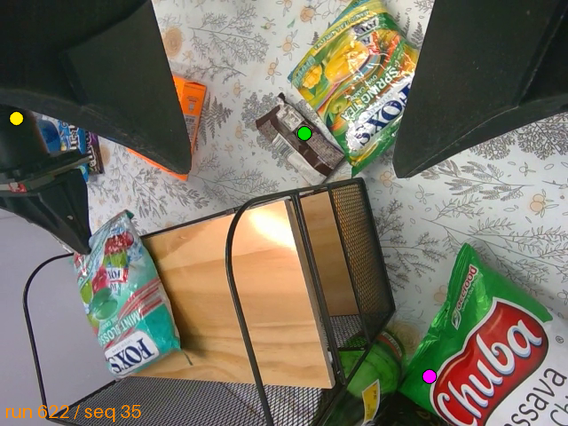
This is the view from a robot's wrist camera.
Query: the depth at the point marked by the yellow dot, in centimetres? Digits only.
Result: 31.6
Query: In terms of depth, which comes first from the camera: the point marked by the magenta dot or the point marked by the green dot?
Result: point marked by the magenta dot
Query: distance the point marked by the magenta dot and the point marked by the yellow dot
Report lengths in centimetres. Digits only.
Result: 45.5
